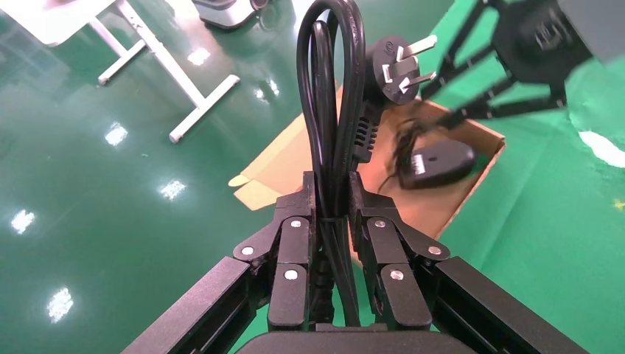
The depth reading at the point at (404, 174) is 0.45 m.
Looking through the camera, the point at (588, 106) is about 0.45 m away.
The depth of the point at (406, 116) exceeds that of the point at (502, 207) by 0.09 m.
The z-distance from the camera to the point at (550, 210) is 0.40 m.
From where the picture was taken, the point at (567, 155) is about 0.43 m away.
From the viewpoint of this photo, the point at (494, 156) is 0.43 m away.
